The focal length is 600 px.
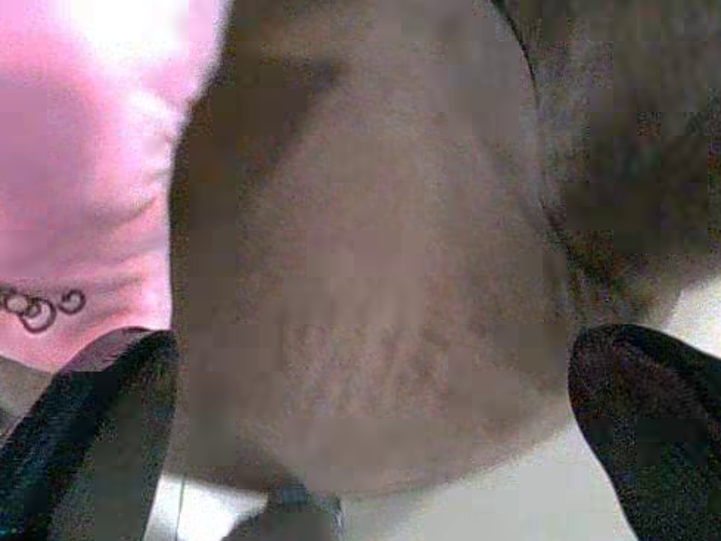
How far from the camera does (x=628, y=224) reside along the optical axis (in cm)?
37.4

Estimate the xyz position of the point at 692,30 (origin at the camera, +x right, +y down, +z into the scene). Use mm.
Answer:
(161, -116, 305)

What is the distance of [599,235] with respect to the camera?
40.1 centimetres

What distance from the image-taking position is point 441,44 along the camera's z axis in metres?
0.469

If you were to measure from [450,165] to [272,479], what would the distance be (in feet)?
0.799

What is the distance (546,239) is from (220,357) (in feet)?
0.770

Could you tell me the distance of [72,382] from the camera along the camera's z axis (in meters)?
0.072

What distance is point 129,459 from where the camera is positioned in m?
0.077

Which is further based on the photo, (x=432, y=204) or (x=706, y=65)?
(x=432, y=204)

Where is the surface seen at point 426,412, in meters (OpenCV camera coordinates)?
(0.042, 0.090, 0.382)

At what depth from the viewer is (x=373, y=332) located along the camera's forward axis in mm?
381

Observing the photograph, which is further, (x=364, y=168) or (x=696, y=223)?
(x=364, y=168)

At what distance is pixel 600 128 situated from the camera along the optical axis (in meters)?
0.371

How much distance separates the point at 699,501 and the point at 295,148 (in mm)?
364

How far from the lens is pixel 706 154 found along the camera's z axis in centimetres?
30.8

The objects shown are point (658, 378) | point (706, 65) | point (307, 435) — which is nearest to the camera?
point (658, 378)

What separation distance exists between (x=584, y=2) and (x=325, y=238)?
0.747ft

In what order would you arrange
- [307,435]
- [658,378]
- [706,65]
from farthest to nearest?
[307,435] → [706,65] → [658,378]

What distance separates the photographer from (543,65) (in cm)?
47.8

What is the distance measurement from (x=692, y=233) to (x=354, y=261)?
0.194 meters

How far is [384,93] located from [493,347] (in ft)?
0.641

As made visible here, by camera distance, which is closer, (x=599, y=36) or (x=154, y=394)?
(x=154, y=394)

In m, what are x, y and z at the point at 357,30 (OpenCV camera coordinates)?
(-0.003, -0.180, 0.458)
